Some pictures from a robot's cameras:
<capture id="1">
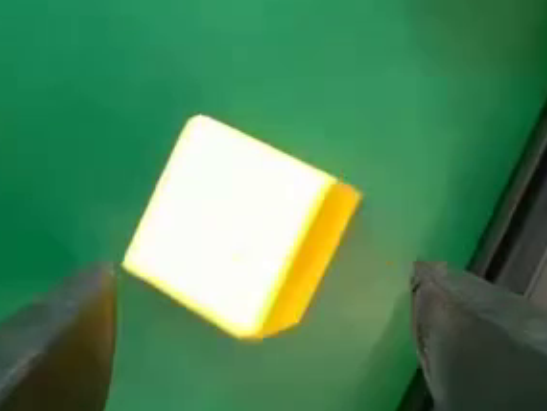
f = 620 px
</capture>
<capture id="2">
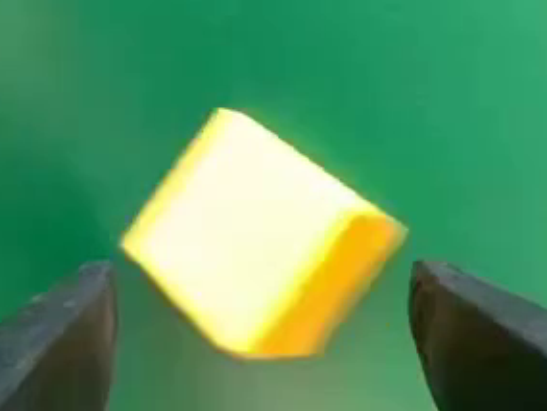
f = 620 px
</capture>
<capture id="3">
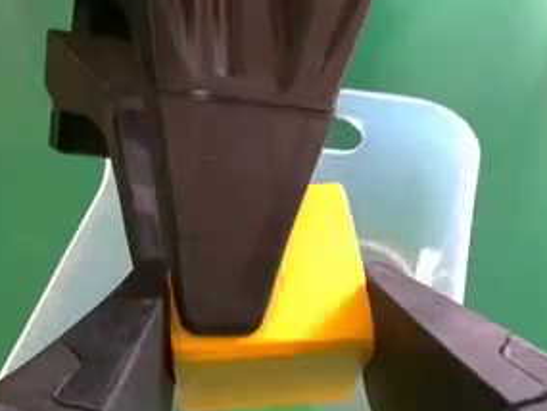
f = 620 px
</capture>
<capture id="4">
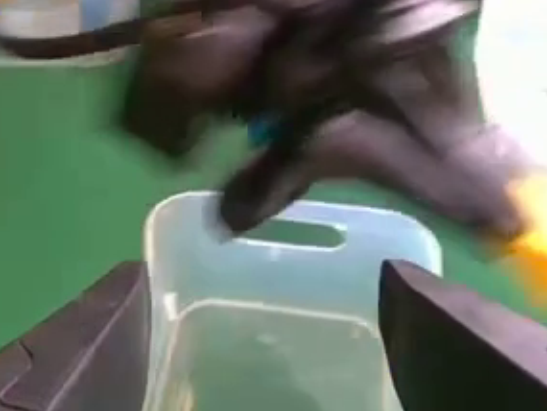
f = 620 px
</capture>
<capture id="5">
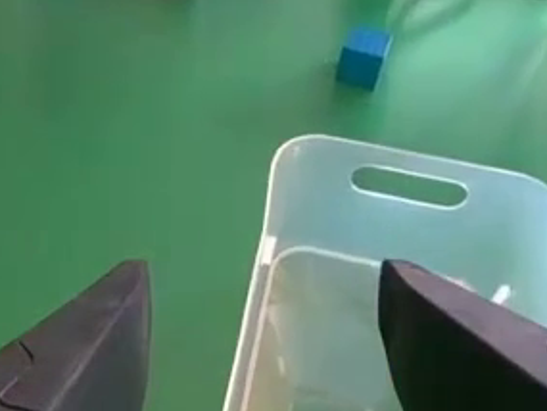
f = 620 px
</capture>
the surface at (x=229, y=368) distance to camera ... 312mm
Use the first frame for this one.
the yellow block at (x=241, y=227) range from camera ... 111mm
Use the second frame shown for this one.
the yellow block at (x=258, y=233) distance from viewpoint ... 101mm
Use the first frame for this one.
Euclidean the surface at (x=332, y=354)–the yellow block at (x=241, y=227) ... 46mm
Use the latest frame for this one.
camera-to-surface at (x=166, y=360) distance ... 310mm
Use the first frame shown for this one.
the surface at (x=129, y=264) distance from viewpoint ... 116mm
